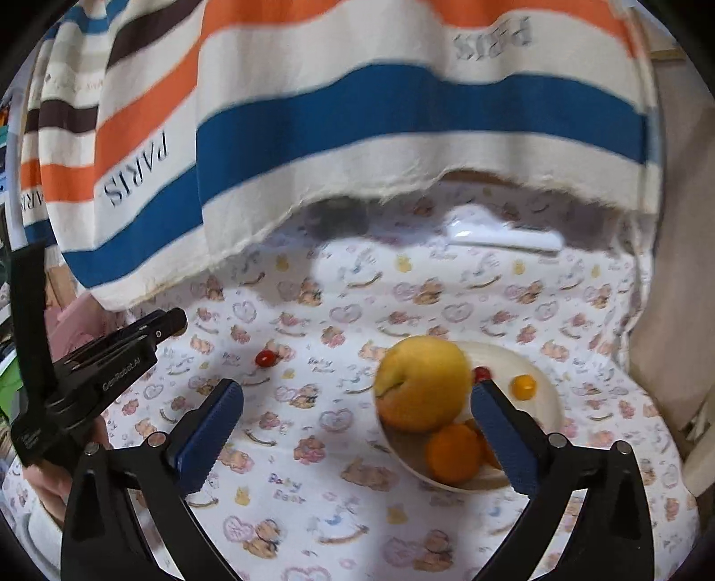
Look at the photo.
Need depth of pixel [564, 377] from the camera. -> 29.6 cm.
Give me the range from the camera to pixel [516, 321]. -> 31.6 cm.
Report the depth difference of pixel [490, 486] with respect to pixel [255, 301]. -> -15.9 cm.
